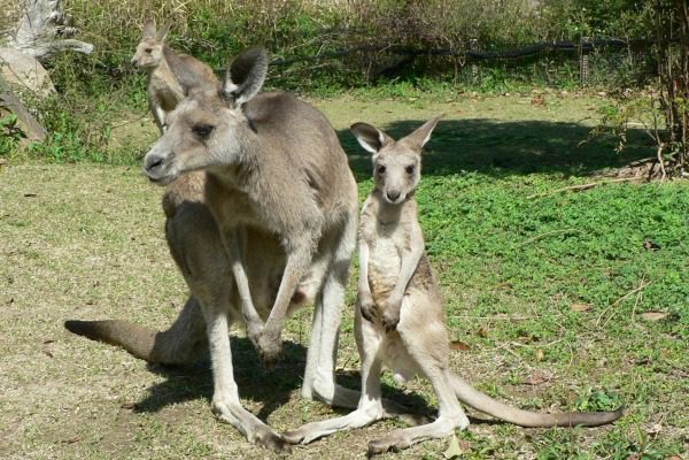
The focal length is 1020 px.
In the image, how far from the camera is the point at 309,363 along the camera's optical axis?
179 inches

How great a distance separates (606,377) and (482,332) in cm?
87

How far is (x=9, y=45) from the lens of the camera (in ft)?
41.0

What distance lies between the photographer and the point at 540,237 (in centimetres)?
658

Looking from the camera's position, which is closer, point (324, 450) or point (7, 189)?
point (324, 450)

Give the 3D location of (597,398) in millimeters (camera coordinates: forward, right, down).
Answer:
(4277, 1063, 706)

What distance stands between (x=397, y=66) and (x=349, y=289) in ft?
30.7

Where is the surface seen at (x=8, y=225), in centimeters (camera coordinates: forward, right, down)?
(743, -245, -3)

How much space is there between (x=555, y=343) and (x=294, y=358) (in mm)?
1320

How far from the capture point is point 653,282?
5555mm

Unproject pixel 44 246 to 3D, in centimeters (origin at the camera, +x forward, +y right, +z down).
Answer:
(704, -208, 12)

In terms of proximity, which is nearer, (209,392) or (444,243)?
(209,392)

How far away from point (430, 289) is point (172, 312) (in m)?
2.21

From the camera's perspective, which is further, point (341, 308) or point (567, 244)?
point (567, 244)

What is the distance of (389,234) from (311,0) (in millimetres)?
12334

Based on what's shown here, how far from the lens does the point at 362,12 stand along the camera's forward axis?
15477mm

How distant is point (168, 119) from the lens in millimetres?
4207

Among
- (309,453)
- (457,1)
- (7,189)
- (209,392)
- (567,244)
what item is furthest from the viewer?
(457,1)

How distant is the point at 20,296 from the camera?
6.11 metres

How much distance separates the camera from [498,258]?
251 inches

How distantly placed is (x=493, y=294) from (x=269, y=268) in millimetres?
1782

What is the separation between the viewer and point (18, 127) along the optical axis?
10266mm

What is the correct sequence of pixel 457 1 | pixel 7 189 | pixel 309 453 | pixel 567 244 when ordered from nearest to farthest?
pixel 309 453
pixel 567 244
pixel 7 189
pixel 457 1
